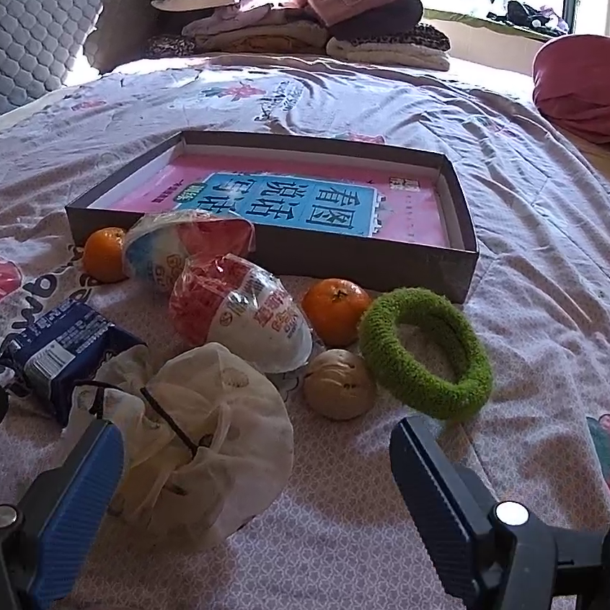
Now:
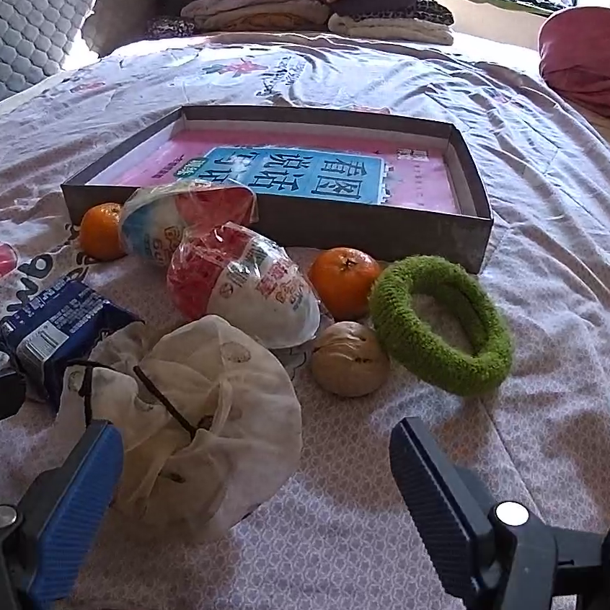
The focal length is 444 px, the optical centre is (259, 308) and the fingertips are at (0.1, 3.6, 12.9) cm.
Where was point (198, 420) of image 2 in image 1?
[199, 438]
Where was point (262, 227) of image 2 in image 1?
[259, 256]
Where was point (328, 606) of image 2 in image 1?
out of view
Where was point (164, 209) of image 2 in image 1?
[166, 238]
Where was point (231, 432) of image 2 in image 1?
[230, 450]
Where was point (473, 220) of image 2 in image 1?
[459, 253]
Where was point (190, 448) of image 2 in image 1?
[192, 464]
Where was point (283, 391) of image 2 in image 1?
[278, 414]
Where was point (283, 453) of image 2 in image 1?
[276, 470]
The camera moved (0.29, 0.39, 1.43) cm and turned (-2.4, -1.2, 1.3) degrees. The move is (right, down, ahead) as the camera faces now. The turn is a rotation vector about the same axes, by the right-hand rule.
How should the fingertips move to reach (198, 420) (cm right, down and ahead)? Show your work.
In image 1: (199, 438)
Lens distortion: small
With the camera's turn undone = (199, 438) rotated by (2.4, 1.2, -1.3) degrees = (212, 419)
Shift in x = 212 − 198 = 14 px
Pixels from centre = 212 − 259 = -47 px
Depth = (focal length × move right − pixels from centre × move ahead) ÷ shift = (444 × 0.29 − (-47) × 1.43) ÷ 14 = (128.76 − (-67.21)) ÷ 14 = 195.97 ÷ 14 = 14.0 cm
Right of the camera = (x − centre x) × depth ÷ focal length = (198 − 259) × 14.0 ÷ 444 = -1.9 cm
Down from the camera = (y − centre y) × depth ÷ focal length = (420 − 308) × 14.0 ÷ 444 = 3.5 cm
Offset = (right, down, depth) − fingertips = (-1.9, 3.5, 14.0) − (0.1, 3.6, 12.9) = (-2.0, -0.1, 1.1) cm
Between the fingers? maybe
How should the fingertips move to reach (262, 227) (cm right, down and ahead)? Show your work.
In image 1: (259, 256)
Lens distortion: small
With the camera's turn undone = (259, 256) rotated by (2.4, 1.2, -1.3) degrees = (267, 237)
Shift in y = 237 − 227 = 10 px
Pixels from centre = 237 − 308 = -71 px
Depth = (focal length × move down − pixels from centre × move ahead) ÷ shift = (444 × 0.39 − (-71) × 1.43) ÷ 10 = (173.16 − (-101.53)) ÷ 10 = 274.69 ÷ 10 = 27.5 cm
Right of the camera = (x − centre x) × depth ÷ focal length = (262 − 259) × 27.5 ÷ 444 = 0.2 cm
Down from the camera = (y − centre y) × depth ÷ focal length = (227 − 308) × 27.5 ÷ 444 = -5.0 cm
Offset = (right, down, depth) − fingertips = (0.2, -5.0, 27.5) − (0.1, 3.6, 12.9) = (0.1, -8.6, 14.6) cm
Between the fingers? no
